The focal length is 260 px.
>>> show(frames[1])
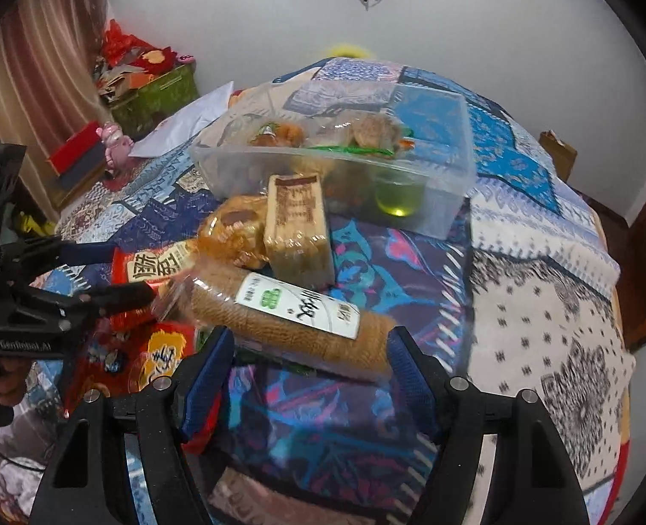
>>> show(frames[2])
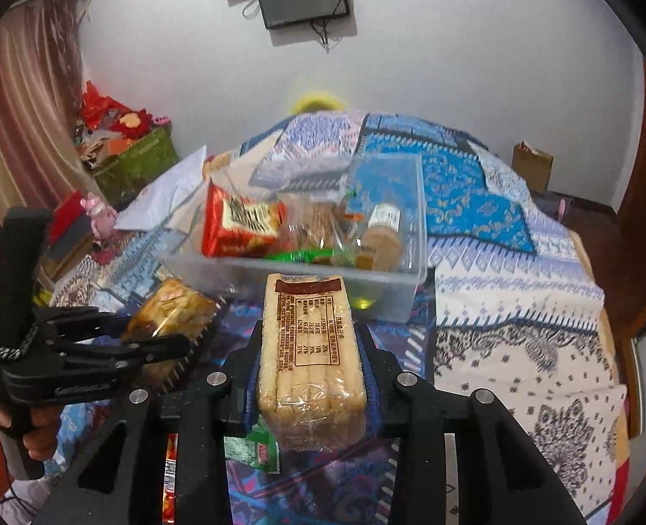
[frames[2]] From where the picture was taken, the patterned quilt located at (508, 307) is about nineteen centimetres away.
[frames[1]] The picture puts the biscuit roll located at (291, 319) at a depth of twelve centimetres.
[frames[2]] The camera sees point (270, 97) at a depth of one hundred seventeen centimetres.
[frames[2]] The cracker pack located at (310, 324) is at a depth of ten centimetres.
